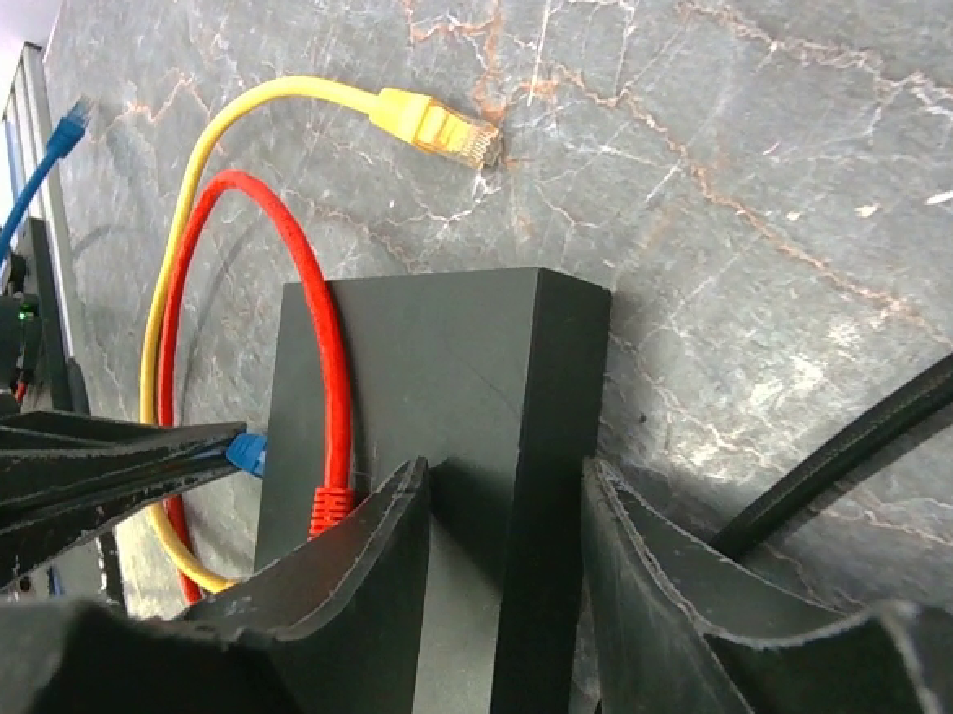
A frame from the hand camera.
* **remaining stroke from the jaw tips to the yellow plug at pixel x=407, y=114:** 9.8 centimetres
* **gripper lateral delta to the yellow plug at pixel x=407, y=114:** 2.7 centimetres to the left
